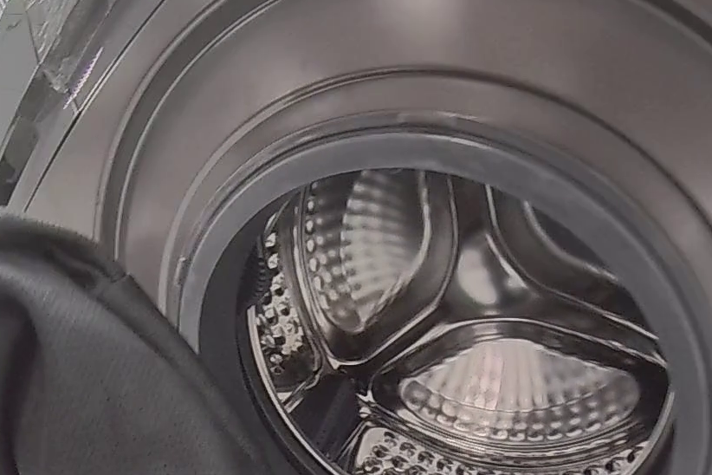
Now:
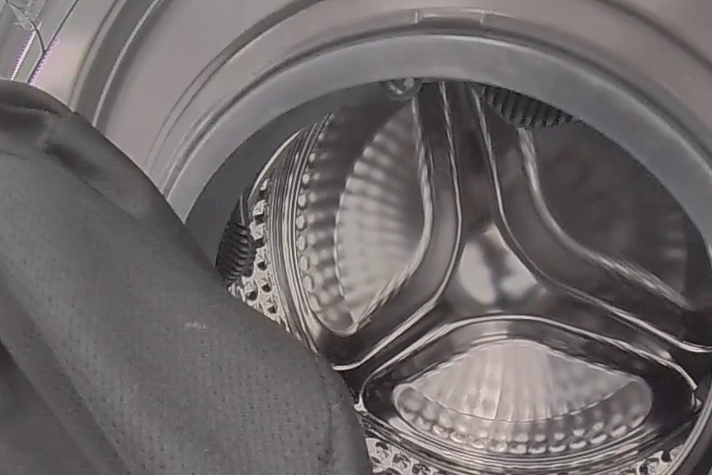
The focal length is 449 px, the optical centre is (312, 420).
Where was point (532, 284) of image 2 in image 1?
[524, 288]
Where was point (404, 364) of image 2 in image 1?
[409, 360]
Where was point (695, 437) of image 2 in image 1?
[656, 438]
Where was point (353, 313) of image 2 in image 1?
[361, 311]
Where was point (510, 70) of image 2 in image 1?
[475, 165]
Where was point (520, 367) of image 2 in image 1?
[517, 361]
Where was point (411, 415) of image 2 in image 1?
[416, 405]
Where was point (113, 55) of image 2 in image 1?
[140, 124]
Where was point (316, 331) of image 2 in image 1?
[327, 329]
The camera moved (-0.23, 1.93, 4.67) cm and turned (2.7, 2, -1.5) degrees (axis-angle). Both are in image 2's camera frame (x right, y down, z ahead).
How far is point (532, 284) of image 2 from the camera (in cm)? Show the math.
Same point in image 1: (524, 288)
Lens distortion: too large to triangulate
Depth by eye ≈ 39.7 cm
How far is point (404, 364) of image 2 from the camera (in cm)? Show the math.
Same point in image 1: (409, 360)
Lens distortion: small
Corrected for the turn = (409, 360) rotated by (-2.7, -2, 1.5) degrees = (394, 384)
Parallax in y = 384 − 364 = 20 px
Pixels from centre = 384 − 420 = -36 px
Depth = (focal length × move down − pixels from centre × move ahead) ÷ parallax = (449 × 1.93 − (-36) × 4.67) ÷ 20 = (866.57 − (-168.12)) ÷ 20 = 1034.69 ÷ 20 = 51.7 cm
